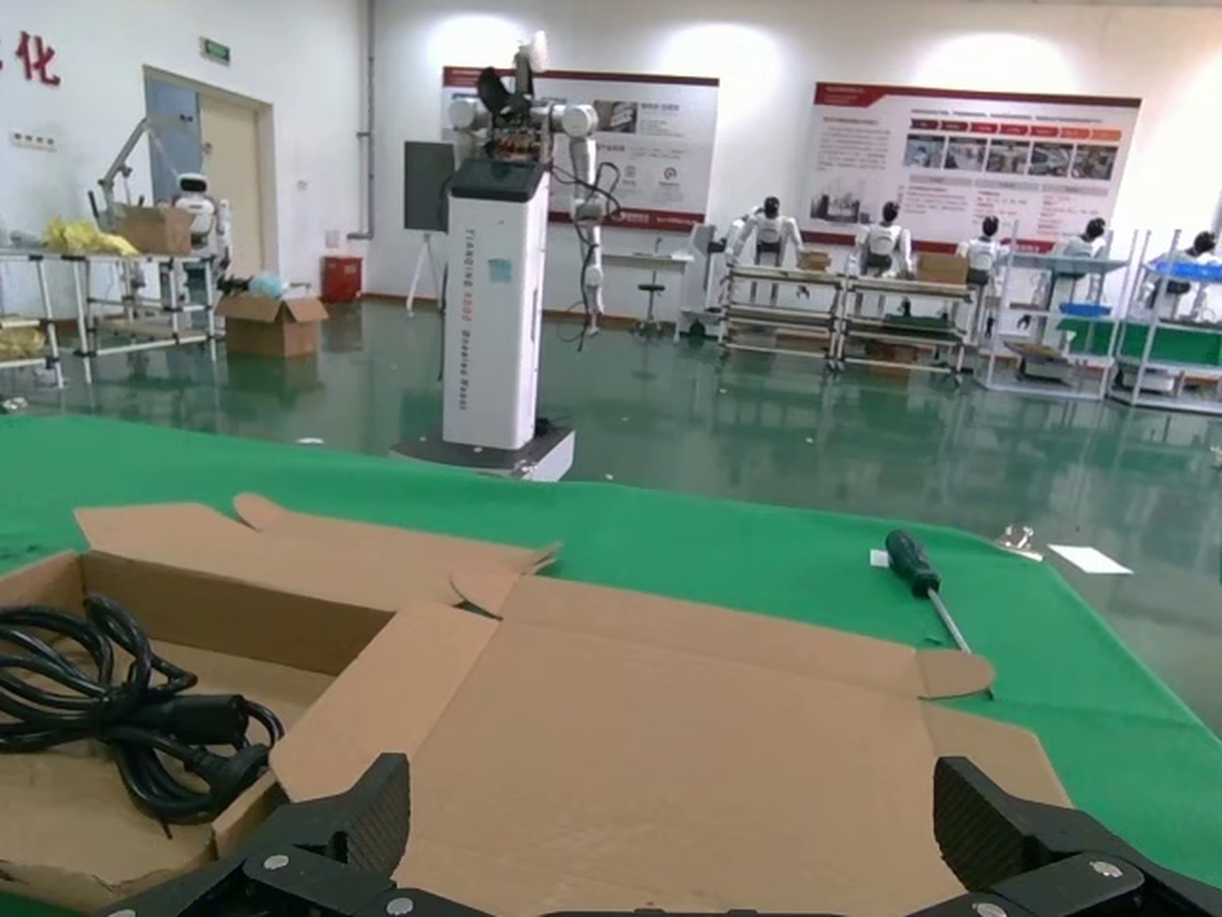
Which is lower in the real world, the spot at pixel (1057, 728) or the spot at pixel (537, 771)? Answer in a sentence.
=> The spot at pixel (1057, 728) is lower.
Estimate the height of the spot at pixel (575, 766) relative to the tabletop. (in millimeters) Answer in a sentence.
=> Its height is 53 mm.
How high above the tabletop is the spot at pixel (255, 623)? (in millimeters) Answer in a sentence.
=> Its height is 24 mm.
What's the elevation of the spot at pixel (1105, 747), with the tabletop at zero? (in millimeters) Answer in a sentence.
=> It's 0 mm up.
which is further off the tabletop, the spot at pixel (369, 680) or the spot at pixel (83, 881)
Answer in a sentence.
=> The spot at pixel (369, 680) is higher.
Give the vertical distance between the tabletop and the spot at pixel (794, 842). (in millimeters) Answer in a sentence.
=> It's 50 mm up.
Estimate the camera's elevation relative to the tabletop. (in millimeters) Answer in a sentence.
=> The camera is at 275 mm.
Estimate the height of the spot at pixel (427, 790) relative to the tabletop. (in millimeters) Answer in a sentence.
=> Its height is 52 mm.
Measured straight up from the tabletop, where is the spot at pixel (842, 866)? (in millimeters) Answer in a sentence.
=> It's 49 mm up.
